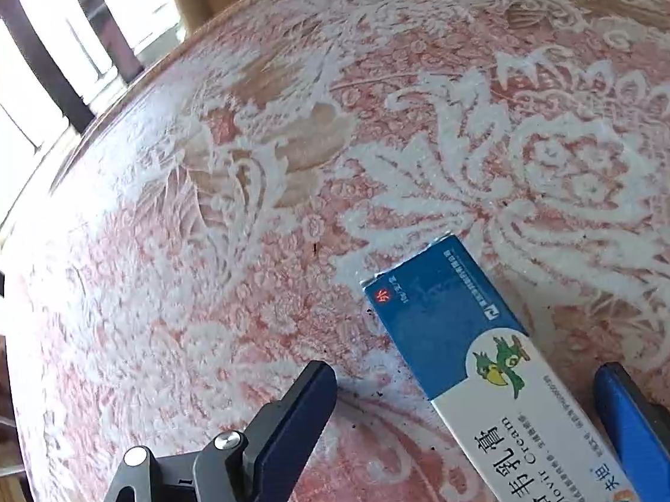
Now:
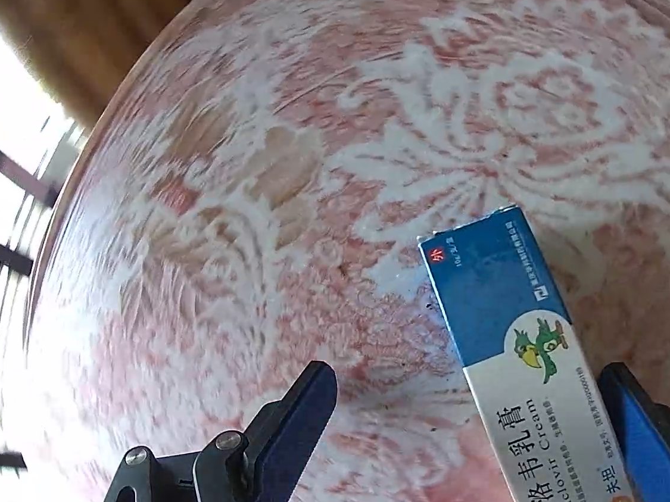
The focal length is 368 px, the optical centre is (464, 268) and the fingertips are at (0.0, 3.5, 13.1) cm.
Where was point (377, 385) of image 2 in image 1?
[296, 359]
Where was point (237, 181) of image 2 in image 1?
[273, 136]
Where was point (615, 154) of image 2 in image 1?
[617, 241]
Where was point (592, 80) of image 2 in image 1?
[630, 162]
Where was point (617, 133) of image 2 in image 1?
[630, 221]
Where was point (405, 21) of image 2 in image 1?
[480, 48]
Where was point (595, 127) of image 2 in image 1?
[610, 208]
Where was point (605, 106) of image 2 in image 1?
[631, 191]
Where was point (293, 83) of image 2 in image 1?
[357, 69]
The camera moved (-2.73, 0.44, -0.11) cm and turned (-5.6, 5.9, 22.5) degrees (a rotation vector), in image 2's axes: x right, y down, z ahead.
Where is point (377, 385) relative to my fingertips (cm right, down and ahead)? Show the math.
Match in image 1: (296, 359)
Lens distortion: too large to triangulate
Depth ~ 11.6 cm
Right of the camera ~ -2.9 cm
Down from the camera ~ 3.9 cm
Offset = (right, down, depth) - fingertips = (-2.9, 3.9, 11.6) - (0.0, 3.5, 13.1) = (-2.9, 0.4, -1.5) cm
Between the fingers? maybe
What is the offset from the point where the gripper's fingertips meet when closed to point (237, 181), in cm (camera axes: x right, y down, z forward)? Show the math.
Match in image 1: (273, 136)
Lens distortion: noticeable, but triangulation still works here
Corrected for the turn = (273, 136) rotated by (5.6, -5.9, -22.5) degrees = (167, 185)
Disparity in x = 167 - 237 = -70 px
Pixels from centre = 167 - 464 = -297 px
Depth = (focal length * move right - pixels from centre * move ahead) / disparity = (368 * (-2.73) - (-297) * (-0.11)) / (-70) = (-1004.64 - 32.67) / (-70) = -1037.31 / (-70) = 14.8 cm
Right of the camera ~ -10.8 cm
Down from the camera ~ -4.1 cm
Offset = (right, down, depth) - fingertips = (-10.8, -4.1, 14.8) - (0.0, 3.5, 13.1) = (-10.8, -7.6, 1.7) cm
Between the fingers? no
